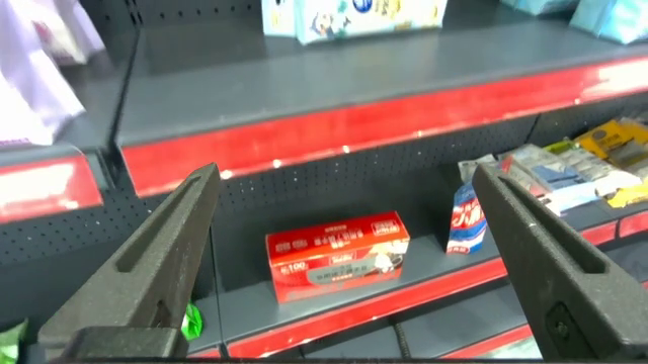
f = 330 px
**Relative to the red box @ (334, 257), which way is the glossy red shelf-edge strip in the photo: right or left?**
left

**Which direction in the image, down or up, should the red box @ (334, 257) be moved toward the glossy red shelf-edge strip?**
up

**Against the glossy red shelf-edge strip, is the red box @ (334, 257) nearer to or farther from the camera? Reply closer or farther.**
farther

